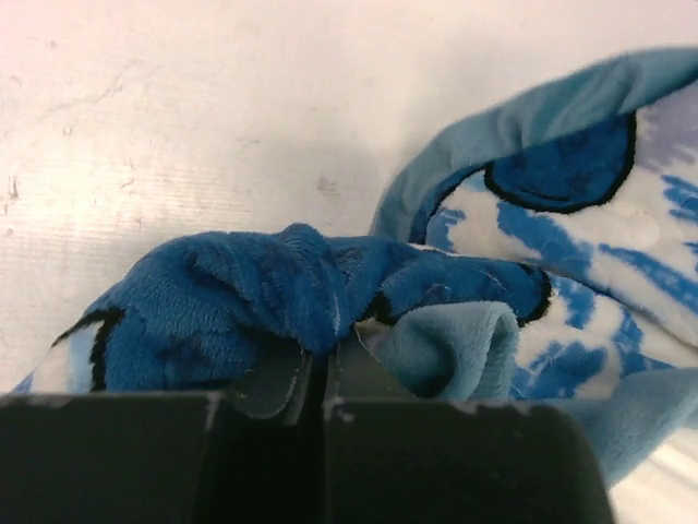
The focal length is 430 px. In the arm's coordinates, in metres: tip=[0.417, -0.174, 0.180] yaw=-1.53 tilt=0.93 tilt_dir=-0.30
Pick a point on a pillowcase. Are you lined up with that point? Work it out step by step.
Pillowcase: at (252, 295)
Where the gripper would land if it went straight down: (334, 310)
Offset right in the image ≈ -0.035 m
Offset up in the image ≈ 0.010 m
Image right, in the arm's axes = (cos(yaw), sin(yaw)) = (cos(-1.53), sin(-1.53)) = (0.041, -0.999)
Image up, in the arm's axes = (-sin(yaw), cos(yaw)) = (0.999, 0.041)
Move = offset right · image right + offset up · image up = -0.035 · (0.041, -0.999) + 0.010 · (0.999, 0.041) = (0.009, 0.035) m
Goal = tip + move = (0.417, -0.174) + (0.009, 0.035) = (0.426, -0.139) m
Distance to move = √(0.009² + 0.035²) = 0.036 m
Lined up (within 0.02 m)? 0.036 ≥ 0.02, so no
